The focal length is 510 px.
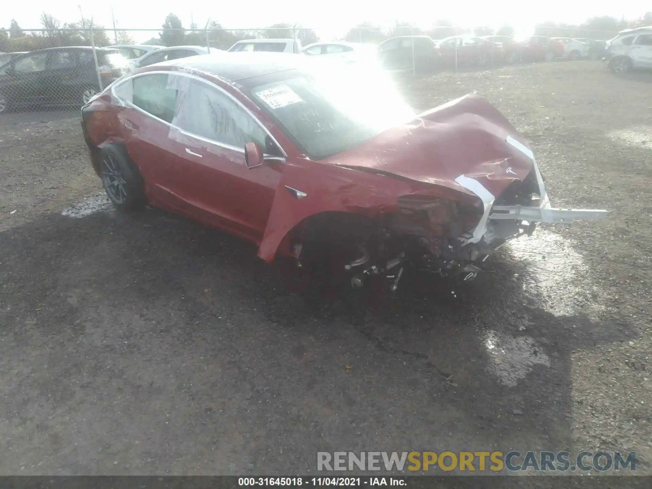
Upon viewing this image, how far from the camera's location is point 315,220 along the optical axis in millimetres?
3682

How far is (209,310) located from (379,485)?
6.57ft

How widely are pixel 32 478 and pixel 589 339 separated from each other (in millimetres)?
3483

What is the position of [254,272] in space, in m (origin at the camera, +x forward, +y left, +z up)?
(4.56, 0.64, -0.25)

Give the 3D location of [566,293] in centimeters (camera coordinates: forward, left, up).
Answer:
(403, -190, -39)

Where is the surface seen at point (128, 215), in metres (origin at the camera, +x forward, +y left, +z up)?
(5.86, 2.27, 0.34)

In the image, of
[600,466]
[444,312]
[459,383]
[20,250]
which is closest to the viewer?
[600,466]

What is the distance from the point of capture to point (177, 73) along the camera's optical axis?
15.8 feet

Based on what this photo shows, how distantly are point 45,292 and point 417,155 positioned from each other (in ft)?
10.9

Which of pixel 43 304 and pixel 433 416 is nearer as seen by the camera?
pixel 433 416

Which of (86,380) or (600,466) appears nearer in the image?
(600,466)

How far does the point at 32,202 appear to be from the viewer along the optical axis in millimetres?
6383

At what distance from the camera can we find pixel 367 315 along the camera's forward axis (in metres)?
3.88

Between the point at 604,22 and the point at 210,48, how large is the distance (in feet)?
119

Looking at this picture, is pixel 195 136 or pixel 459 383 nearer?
pixel 459 383

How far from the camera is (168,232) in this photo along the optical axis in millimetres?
5387

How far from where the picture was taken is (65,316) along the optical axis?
4016mm

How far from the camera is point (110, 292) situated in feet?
14.2

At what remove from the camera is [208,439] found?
9.36 ft

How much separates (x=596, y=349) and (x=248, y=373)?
2.31 metres

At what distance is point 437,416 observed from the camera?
2.94 m

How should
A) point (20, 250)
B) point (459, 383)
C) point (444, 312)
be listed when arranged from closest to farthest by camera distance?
point (459, 383) → point (444, 312) → point (20, 250)

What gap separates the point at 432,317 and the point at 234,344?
1.47m
